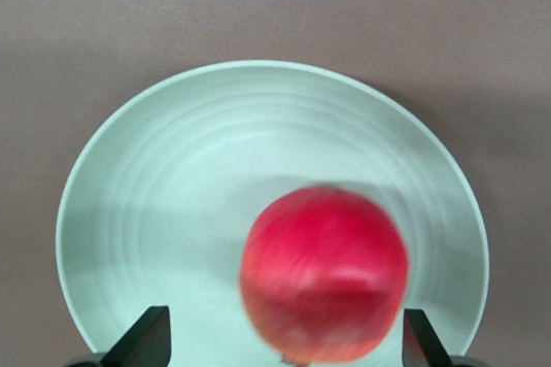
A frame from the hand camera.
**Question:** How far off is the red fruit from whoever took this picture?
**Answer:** 16.6 centimeters

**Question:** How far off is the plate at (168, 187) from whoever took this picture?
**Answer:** 21.7 centimeters

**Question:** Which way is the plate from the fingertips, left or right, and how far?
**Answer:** left: 7.0 centimeters

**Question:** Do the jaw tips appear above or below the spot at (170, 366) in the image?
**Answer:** above

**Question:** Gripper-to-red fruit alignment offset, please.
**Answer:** right: 1.4 centimeters, up: 2.1 centimeters

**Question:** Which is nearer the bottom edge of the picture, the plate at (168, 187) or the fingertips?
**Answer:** the fingertips

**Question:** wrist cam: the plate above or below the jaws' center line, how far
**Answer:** up: 4.5 centimeters

